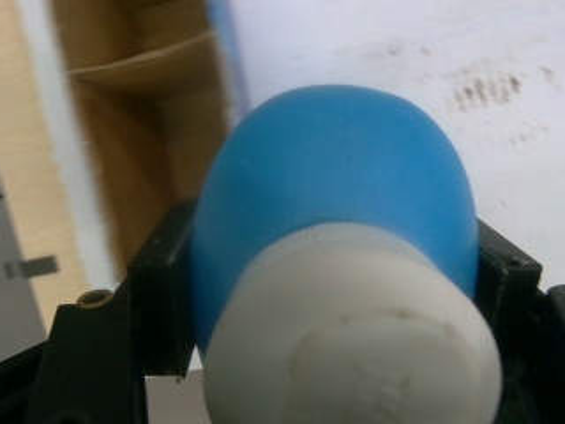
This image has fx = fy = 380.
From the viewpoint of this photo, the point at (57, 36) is 0.234 m away.
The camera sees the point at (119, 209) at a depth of 0.274 m.
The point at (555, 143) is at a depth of 0.392 m.
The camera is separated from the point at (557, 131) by 0.390 m.
